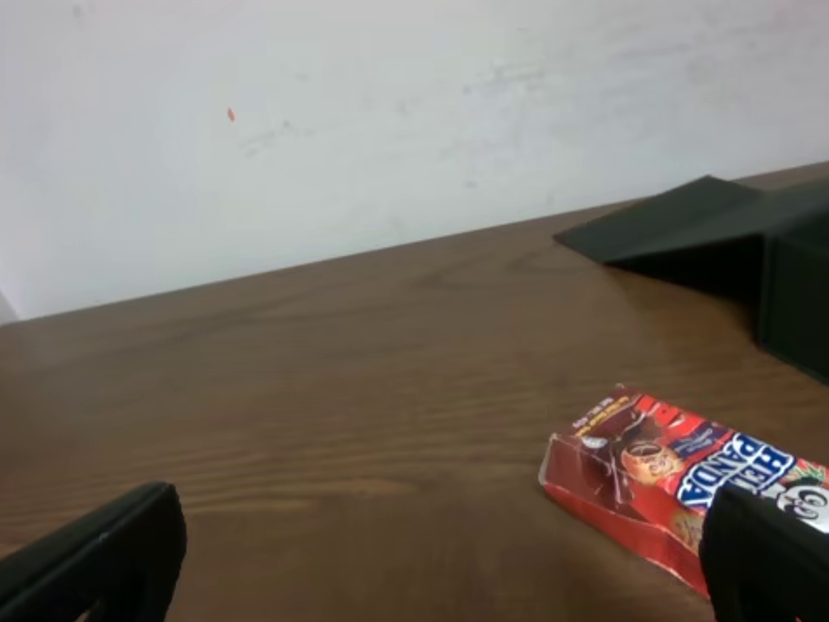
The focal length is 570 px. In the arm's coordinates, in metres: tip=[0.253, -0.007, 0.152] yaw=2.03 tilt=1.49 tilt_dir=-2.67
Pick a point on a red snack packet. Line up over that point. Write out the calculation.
Red snack packet: at (640, 464)
Spot straight below the gripper: below the image
Error right in the image ≈ 0.066 m
Error up in the image ≈ 0.109 m
Image right, in the arm's axes = (cos(yaw), sin(yaw)) = (cos(2.03), sin(2.03)) = (-0.443, 0.896)
Image up, in the arm's axes = (-sin(yaw), cos(yaw)) = (-0.896, -0.443)
Move = error right · image right + error up · image up = 0.066 · (-0.443, 0.896) + 0.109 · (-0.896, -0.443) = (-0.127, 0.011) m
Target = tip + move = (0.253, -0.007) + (-0.127, 0.011) = (0.126, 0.004) m
Distance to move = √((-0.127)² + 0.011²) = 0.127 m
Lined up to begin with (within 0.02 m)? 0.127 ≥ 0.02, so no
